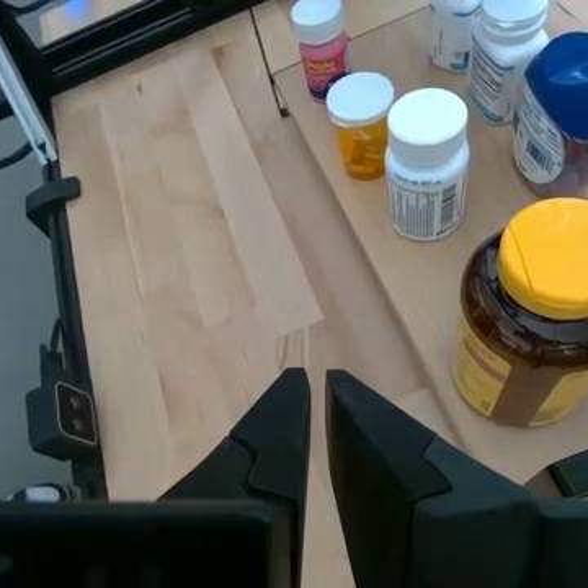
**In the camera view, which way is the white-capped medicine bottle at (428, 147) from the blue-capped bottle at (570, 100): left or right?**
Left

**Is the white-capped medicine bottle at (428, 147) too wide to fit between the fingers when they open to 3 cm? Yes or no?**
Yes

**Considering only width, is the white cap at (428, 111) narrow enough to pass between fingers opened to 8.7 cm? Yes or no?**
Yes

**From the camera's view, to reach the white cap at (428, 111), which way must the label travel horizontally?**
Left

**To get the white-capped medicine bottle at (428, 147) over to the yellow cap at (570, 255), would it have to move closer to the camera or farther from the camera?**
Closer

